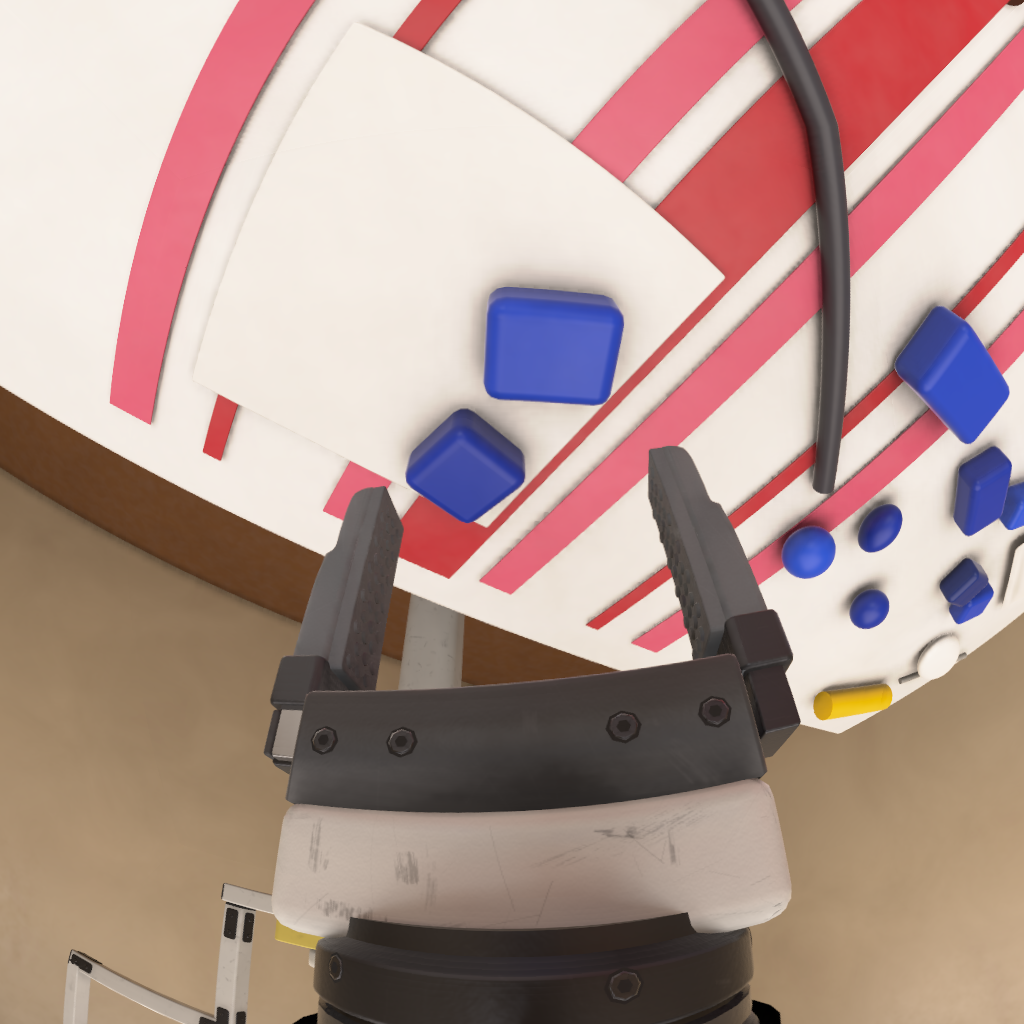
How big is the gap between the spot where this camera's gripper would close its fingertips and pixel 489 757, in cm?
8.0

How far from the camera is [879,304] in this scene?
0.663 ft

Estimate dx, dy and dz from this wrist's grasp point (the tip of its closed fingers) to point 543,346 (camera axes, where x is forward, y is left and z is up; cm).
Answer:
(6.9, -1.1, 6.4)

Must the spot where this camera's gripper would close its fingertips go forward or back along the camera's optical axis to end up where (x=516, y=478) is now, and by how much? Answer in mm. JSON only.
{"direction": "forward", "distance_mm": 120}

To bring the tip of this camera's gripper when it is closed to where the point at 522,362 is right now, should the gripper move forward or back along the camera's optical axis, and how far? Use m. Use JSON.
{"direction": "forward", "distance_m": 0.074}

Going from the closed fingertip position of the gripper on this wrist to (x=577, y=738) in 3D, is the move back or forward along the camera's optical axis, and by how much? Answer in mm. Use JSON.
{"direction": "back", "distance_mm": 69}

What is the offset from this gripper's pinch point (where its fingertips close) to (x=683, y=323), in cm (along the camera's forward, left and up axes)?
(8.7, -8.2, 8.6)

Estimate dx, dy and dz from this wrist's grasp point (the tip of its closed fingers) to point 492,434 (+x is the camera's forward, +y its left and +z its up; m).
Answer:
(0.118, 0.012, 0.034)

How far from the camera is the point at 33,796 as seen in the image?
0.720 m

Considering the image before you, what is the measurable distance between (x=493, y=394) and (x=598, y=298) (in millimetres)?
64

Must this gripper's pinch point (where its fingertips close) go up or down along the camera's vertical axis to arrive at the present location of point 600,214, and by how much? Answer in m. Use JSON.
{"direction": "up", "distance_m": 0.120}

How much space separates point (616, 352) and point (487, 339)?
56mm

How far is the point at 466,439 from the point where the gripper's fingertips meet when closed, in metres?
0.110

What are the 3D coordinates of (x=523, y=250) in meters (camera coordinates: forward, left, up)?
(0.192, -0.005, 0.113)

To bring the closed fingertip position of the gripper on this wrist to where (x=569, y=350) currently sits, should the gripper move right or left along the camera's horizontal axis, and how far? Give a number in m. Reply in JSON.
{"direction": "right", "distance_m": 0.023}

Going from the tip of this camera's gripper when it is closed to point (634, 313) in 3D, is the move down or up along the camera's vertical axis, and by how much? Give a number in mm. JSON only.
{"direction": "up", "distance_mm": 87}

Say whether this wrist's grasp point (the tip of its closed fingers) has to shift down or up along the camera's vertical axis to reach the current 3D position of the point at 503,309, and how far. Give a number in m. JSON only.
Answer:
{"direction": "up", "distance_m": 0.077}

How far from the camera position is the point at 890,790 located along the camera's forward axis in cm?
103.7

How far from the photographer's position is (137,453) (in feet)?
0.864

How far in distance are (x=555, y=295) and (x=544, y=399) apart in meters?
0.047
